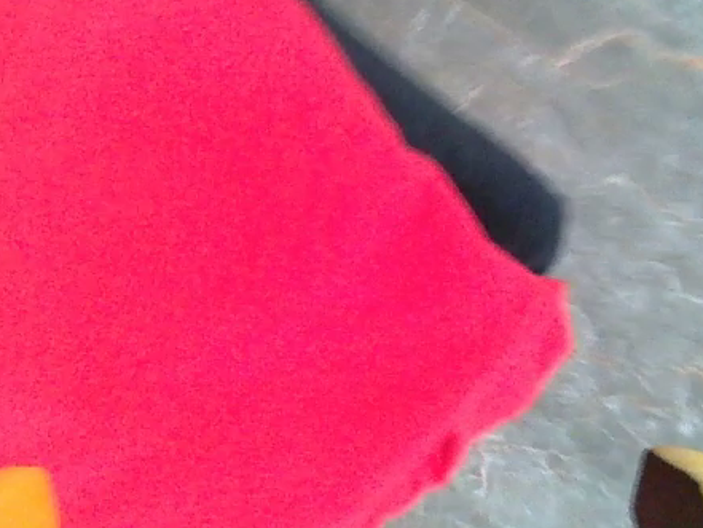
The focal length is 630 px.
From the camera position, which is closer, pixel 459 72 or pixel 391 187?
pixel 391 187

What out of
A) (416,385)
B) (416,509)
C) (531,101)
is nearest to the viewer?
(416,385)

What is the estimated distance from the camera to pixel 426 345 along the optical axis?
16.4 centimetres

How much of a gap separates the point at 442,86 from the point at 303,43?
87 mm

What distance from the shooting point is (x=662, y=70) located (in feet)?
0.85

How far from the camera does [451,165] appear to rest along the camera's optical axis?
0.589ft

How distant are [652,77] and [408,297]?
16.8cm

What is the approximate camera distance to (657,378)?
0.25 metres

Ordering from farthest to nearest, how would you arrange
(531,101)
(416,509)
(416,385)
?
(531,101), (416,509), (416,385)

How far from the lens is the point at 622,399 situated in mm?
242

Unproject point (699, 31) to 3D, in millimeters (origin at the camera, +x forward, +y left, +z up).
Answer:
(266, -147, 99)

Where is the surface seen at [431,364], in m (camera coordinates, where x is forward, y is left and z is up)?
(0.164, -0.021, -0.026)

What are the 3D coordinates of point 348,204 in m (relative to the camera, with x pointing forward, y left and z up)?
(0.166, 0.001, 0.016)

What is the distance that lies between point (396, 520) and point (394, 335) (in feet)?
0.29

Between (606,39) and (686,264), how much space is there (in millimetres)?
97

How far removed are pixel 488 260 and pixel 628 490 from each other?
0.432ft

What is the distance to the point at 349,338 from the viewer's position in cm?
16.5

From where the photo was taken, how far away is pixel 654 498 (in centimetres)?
9.1

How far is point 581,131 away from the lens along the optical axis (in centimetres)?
24.9

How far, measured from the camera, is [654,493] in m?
0.09

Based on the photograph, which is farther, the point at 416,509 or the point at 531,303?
the point at 416,509

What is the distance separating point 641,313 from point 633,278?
0.01m
